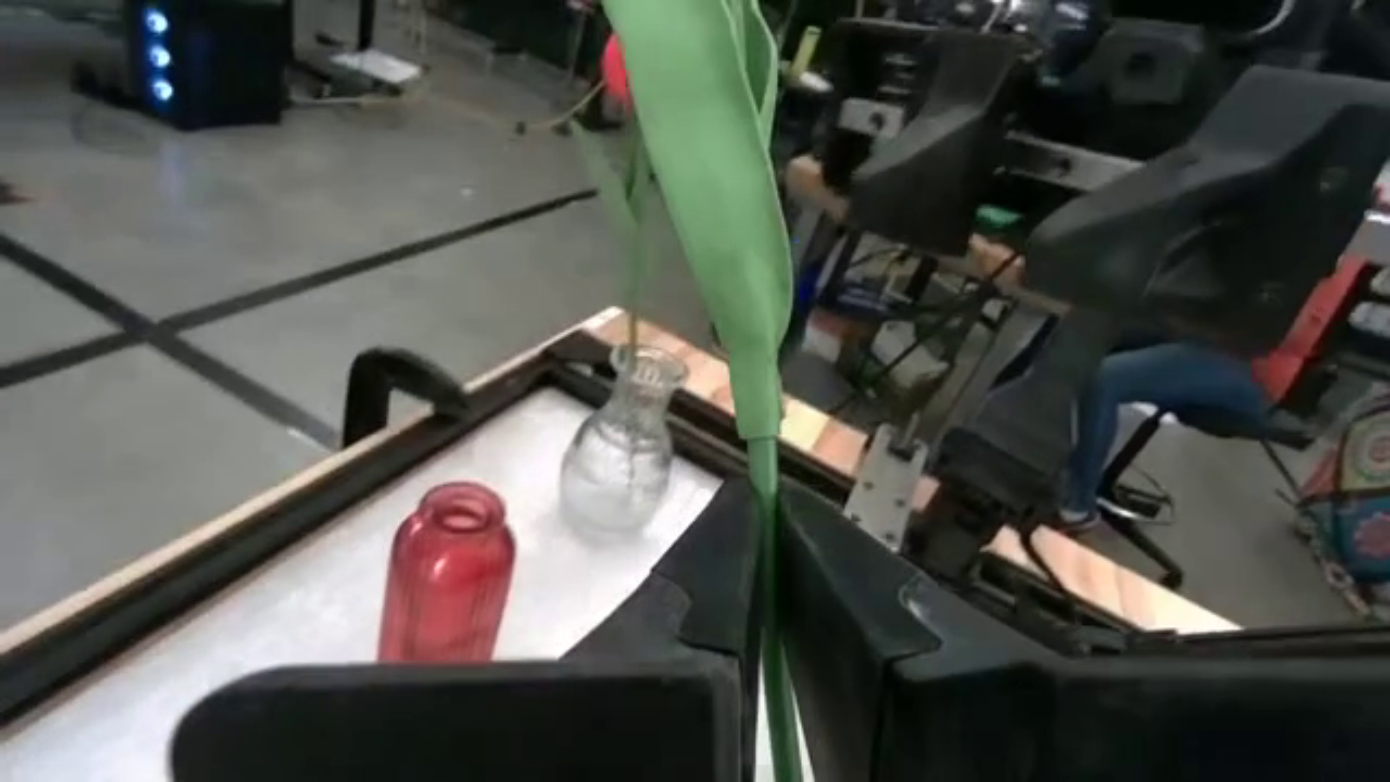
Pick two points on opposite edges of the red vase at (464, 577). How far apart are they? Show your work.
Physical span ≈ 5.0 cm
Edge pixels: (388, 567), (509, 583)
Apparent span = sqrt((509 - 388)^2 + (583 - 567)^2) = 122 px
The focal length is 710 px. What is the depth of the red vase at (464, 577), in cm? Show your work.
Depth = focal length * physical span / apparent span = 710 * 5.0 / 122 = 29.1 cm
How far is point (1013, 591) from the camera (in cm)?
55.8
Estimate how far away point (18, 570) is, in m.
1.19
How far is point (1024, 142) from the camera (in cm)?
19.9
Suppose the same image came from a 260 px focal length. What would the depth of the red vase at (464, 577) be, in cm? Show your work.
Depth = focal length * physical span / apparent span = 260 * 5.0 / 122 = 10.7 cm
